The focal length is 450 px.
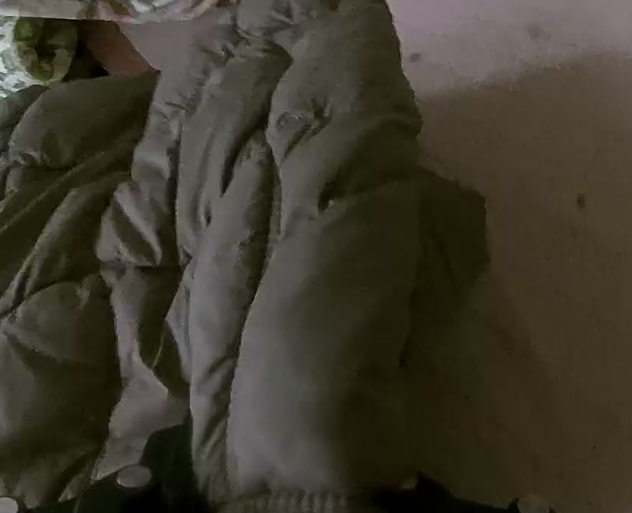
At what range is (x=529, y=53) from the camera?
0.272 meters

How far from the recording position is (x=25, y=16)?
1.347 feet

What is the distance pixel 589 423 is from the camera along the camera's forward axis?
0.159 m

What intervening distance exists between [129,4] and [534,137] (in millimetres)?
443

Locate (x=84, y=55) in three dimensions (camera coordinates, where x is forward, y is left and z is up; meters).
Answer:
(0.532, 0.324, 0.297)

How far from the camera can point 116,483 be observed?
2.88 inches

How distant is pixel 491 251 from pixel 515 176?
5.0 centimetres

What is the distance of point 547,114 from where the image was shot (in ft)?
0.798

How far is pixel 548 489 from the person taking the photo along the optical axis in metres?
0.153

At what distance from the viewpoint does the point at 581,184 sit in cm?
21.3

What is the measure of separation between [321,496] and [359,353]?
0.029 m

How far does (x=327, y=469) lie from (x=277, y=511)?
12mm

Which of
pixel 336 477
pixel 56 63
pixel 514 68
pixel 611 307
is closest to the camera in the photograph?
pixel 336 477

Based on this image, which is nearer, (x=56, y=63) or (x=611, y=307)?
(x=611, y=307)

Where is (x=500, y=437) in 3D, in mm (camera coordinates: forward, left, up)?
(176, -84, -79)

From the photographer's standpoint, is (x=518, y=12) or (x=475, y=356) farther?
(x=518, y=12)

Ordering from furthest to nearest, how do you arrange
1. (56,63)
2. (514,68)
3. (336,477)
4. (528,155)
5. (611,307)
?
1. (56,63)
2. (514,68)
3. (528,155)
4. (611,307)
5. (336,477)

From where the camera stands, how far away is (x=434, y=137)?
276 millimetres

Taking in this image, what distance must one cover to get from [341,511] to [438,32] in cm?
35.8

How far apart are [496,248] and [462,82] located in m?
0.137

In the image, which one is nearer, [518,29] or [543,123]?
[543,123]

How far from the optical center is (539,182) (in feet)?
0.745

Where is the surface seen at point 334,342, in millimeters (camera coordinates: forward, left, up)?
(87, -4, -17)
